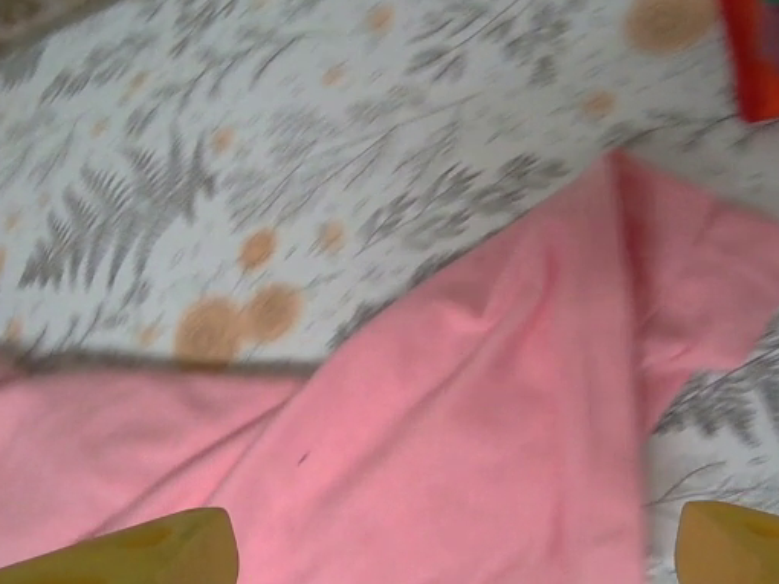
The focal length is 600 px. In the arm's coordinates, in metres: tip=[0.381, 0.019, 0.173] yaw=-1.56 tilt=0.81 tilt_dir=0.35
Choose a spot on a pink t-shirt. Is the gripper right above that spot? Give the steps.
Pink t-shirt: at (433, 493)
Where the gripper would land: (586, 511)
Gap right in the image ≈ -0.064 m
Gap up in the image ≈ 0.008 m
Image right, in the arm's axes = (cos(yaw), sin(yaw)) = (cos(-1.56), sin(-1.56)) = (0.011, -1.000)
Image up, in the arm's axes = (-sin(yaw), cos(yaw)) = (1.000, 0.011)
Move = gap right * image right + gap up * image up = -0.064 * (0.011, -1.000) + 0.008 * (1.000, 0.011) = (0.007, 0.064) m
Goal = tip + move = (0.381, 0.019) + (0.007, 0.064) = (0.388, 0.083) m
Length of the move = sqrt(0.007^2 + 0.064^2) = 0.064 m
Lined up (within 0.02 m)? 0.064 >= 0.02, so no
